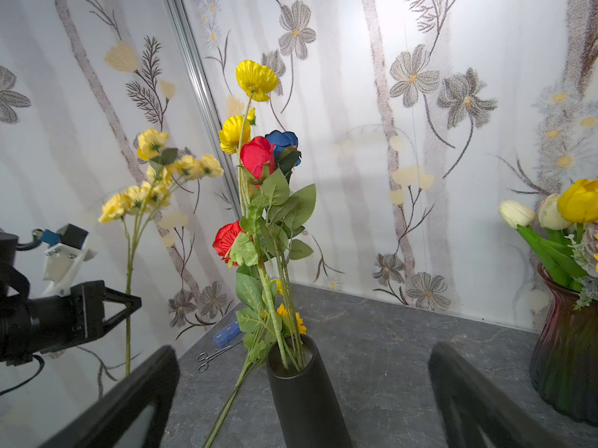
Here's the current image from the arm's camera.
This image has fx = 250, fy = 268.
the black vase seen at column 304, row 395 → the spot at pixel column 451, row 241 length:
45.2cm
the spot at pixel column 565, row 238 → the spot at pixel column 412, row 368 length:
35.8cm
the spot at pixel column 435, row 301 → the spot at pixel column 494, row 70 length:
48.2cm
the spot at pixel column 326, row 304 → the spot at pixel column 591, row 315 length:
55.6cm
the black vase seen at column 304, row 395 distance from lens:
32.4cm
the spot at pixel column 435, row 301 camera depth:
64.5cm
